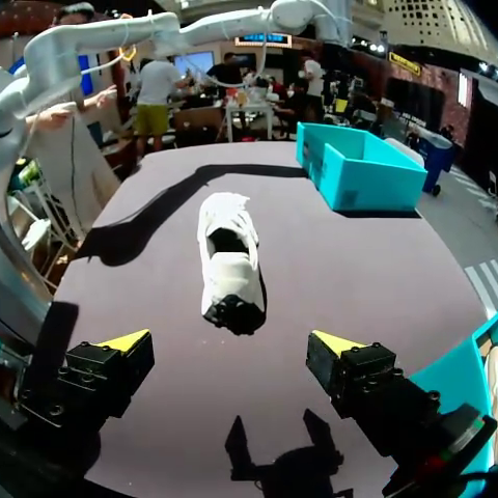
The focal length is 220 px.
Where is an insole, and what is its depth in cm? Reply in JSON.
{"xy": [224, 239], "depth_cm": 32.0}
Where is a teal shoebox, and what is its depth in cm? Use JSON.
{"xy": [356, 170], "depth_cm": 40.7}
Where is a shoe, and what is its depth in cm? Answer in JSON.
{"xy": [233, 303], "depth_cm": 25.9}
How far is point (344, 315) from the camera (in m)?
0.301
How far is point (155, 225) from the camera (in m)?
0.498
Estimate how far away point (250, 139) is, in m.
2.392
